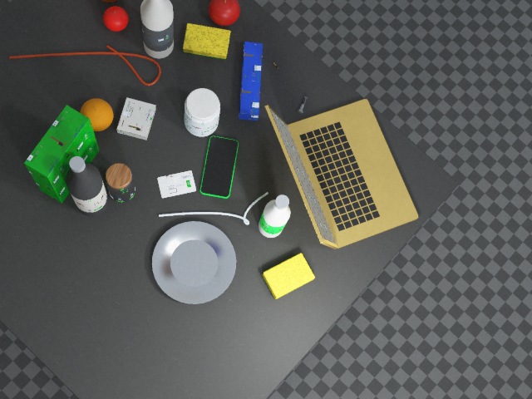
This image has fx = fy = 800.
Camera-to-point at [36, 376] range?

Around 2.57 m.

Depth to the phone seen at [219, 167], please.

Around 1.96 m.

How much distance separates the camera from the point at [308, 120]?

Around 2.02 m.

